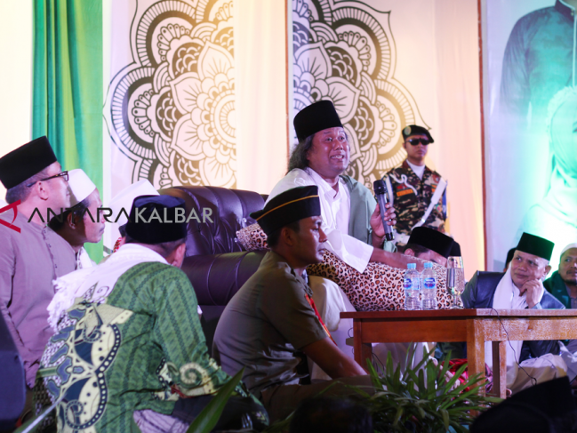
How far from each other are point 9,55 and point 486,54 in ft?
18.7

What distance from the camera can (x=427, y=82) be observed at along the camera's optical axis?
11870 millimetres

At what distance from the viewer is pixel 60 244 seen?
5.02 m

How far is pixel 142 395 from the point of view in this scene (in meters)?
3.09

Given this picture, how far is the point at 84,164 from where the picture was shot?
8.52 m

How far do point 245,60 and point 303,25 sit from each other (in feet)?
3.20

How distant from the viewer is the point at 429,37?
39.1 feet

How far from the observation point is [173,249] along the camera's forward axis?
3533 millimetres

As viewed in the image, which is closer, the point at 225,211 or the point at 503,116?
the point at 225,211

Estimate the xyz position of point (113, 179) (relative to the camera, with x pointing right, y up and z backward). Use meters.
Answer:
(-1.24, 0.27, -9.12)

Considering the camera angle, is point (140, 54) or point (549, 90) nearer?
point (140, 54)

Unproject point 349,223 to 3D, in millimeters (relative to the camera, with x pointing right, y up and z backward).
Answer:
(333, -39, -6958)

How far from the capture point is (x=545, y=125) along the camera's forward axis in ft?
41.4

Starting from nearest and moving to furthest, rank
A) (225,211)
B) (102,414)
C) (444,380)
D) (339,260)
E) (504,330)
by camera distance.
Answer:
(102,414)
(444,380)
(504,330)
(339,260)
(225,211)

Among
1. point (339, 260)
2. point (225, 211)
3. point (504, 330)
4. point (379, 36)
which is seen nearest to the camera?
point (504, 330)

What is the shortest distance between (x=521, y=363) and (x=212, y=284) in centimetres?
235

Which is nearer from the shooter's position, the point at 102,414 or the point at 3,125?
the point at 102,414

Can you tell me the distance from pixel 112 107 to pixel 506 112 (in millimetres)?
4658

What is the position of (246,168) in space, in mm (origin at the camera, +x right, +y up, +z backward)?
(-334, 384, -10246)

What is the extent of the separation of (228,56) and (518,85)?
3506 mm

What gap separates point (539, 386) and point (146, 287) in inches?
39.0

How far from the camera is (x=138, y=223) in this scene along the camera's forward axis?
11.2 feet

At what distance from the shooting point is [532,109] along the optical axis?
494 inches
